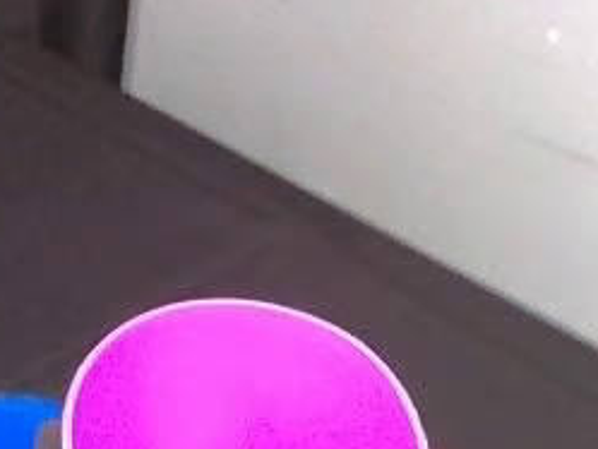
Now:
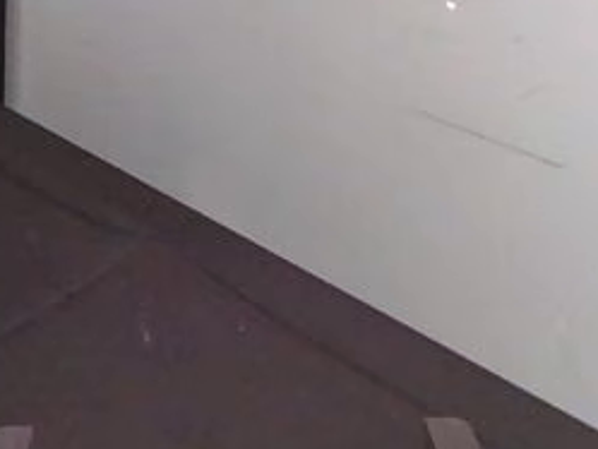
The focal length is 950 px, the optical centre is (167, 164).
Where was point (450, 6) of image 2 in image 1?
[551, 35]
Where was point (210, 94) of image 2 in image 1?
[317, 111]
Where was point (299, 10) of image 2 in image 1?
[407, 36]
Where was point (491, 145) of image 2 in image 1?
[585, 165]
